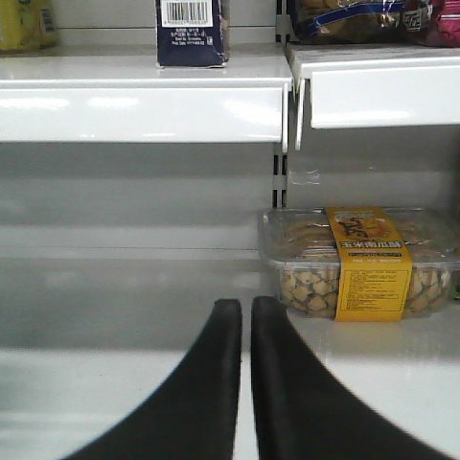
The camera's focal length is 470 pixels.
<question>Set the gripper width for the yellow label: how wide is it, in millimeters?</question>
<answer>Approx. 71 millimetres</answer>
<question>Estimate depth: the yellow label. Answer in millimeters.</question>
<answer>Approx. 493 millimetres</answer>
